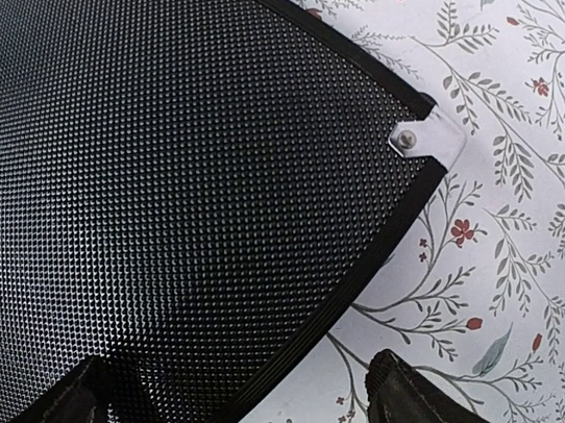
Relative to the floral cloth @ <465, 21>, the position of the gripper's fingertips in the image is lower.
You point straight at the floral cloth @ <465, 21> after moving 5.5 inches to the right and 4.4 inches up.
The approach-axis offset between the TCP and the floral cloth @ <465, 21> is 5.1 inches.
